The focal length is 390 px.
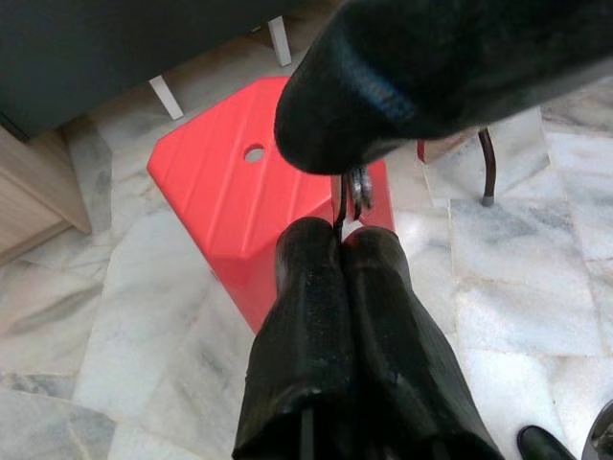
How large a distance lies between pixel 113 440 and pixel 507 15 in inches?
39.42

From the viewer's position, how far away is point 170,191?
1.762ft

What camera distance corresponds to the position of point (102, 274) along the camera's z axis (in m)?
1.019

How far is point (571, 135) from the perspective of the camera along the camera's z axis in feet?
3.304

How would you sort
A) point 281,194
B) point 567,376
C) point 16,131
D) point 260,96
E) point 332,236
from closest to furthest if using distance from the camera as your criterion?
point 332,236, point 281,194, point 260,96, point 567,376, point 16,131

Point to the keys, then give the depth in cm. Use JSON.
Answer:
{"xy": [357, 185], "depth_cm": 7.9}

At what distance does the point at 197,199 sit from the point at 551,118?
0.994 meters

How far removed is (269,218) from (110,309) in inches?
27.04

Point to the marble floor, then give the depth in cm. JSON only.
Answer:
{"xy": [536, 288], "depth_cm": 82.6}

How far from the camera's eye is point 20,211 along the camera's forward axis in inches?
36.66

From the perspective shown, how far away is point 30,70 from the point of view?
0.876 metres

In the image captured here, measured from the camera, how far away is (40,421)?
0.858 metres

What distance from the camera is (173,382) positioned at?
33.55 inches

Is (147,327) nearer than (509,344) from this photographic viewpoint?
No

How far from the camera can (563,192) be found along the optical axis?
0.932 m

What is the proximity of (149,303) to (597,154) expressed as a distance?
3.857ft

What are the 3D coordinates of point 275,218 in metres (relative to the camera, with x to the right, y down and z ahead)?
(-0.042, -0.011, 0.486)

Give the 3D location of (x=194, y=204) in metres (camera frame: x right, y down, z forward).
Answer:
(-0.152, -0.030, 0.517)

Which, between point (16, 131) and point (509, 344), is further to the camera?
point (16, 131)
